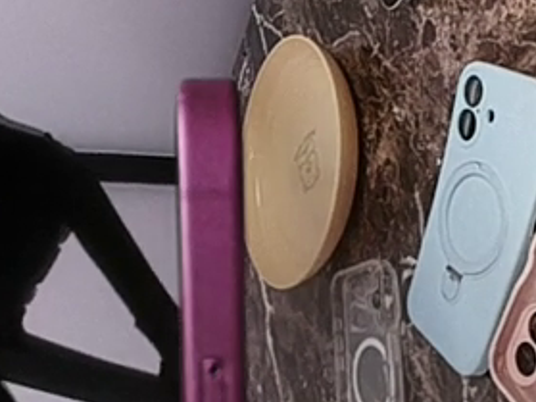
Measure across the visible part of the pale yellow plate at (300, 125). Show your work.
Actual size ≈ 18.7 cm
Edge pixels: (301, 37), (301, 283)
Size in pixels = 283 − 37 = 246 px
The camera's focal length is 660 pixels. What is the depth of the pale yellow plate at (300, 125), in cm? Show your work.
Distance = focal length × actual size / size in pixels = 660 × 18.7 / 246 = 50.2 cm
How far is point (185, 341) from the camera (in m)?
0.075
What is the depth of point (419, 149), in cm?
37.2
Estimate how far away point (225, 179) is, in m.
0.074
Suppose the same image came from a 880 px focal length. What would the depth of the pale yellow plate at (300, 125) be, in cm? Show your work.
Distance = focal length × actual size / size in pixels = 880 × 18.7 / 246 = 66.9 cm
